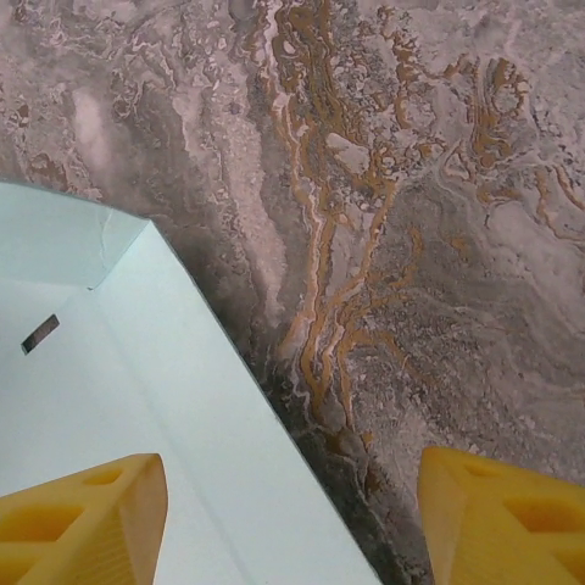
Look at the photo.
How far left or right of the fingertips is the sheet at (140,404)? (in centimeters) -> left: 4.8 centimetres
how far is the sheet at (140,404) in front of gripper along the direction its pointing
(in centimeters) -> 5.5 centimetres
